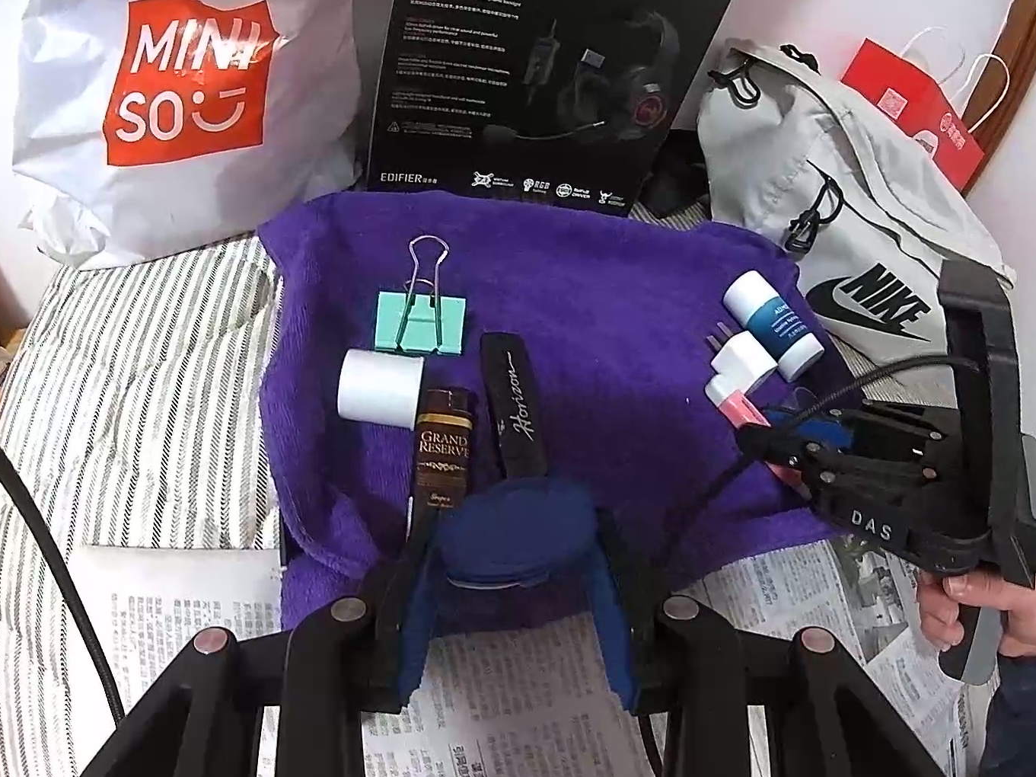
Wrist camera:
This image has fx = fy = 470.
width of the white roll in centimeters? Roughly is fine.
3

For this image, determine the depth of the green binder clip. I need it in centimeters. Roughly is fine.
21

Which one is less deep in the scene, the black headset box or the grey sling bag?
black headset box

